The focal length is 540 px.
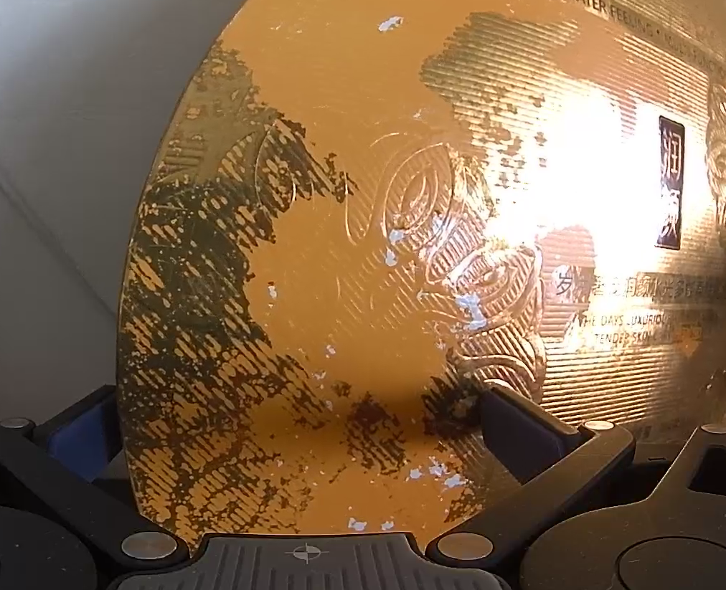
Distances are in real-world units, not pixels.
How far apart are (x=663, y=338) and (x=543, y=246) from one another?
68 millimetres

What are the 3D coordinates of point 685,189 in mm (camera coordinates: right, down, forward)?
(112, -34, 159)

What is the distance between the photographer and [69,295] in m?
0.178

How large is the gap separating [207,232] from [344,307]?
0.116ft

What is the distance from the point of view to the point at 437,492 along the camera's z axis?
13.6 cm

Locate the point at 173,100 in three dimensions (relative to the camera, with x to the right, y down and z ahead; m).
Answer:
(-0.061, -0.064, 0.160)

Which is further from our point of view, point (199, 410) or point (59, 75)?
point (59, 75)

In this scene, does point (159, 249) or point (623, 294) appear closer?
point (159, 249)

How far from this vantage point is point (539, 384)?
0.146m

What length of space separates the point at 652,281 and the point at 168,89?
0.559 ft

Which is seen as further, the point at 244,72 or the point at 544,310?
the point at 544,310

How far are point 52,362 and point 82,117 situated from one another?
0.099 meters

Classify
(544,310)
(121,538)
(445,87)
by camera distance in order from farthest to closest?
(544,310), (445,87), (121,538)

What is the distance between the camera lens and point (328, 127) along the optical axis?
115mm

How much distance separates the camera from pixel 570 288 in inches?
5.72

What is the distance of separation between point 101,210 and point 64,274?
2.9 centimetres

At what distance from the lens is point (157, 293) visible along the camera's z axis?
108 millimetres

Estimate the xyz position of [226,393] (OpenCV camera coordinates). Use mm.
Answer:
(-30, 22, 115)

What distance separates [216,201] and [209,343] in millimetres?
31

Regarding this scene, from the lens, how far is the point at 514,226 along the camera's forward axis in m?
0.136

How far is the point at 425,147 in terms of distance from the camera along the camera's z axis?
4.85 inches

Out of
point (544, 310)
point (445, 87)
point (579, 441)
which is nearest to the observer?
point (579, 441)

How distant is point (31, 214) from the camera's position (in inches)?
6.25
